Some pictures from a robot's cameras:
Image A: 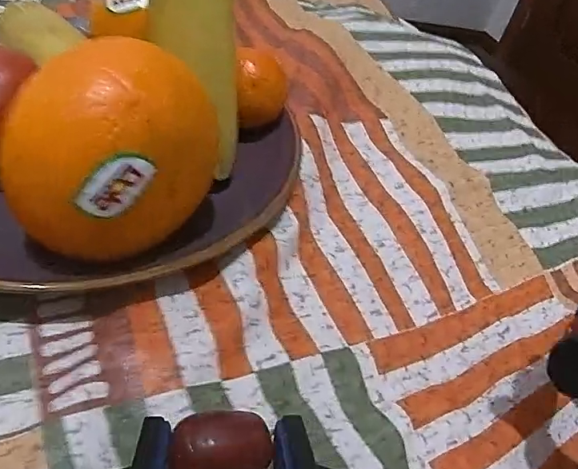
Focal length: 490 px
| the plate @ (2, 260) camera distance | 5 inches |
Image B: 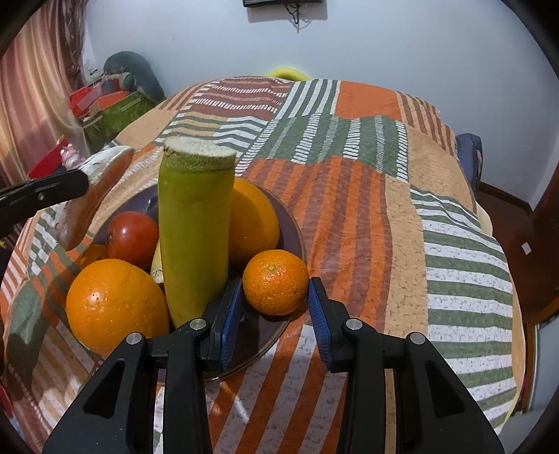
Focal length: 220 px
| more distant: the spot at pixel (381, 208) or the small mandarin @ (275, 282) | The spot at pixel (381, 208) |
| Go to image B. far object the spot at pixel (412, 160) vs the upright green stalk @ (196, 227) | The spot at pixel (412, 160) |
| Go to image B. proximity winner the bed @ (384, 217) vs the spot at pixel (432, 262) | The spot at pixel (432, 262) |
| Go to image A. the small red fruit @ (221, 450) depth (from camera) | 4 inches |
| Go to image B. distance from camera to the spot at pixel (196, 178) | 3 inches |
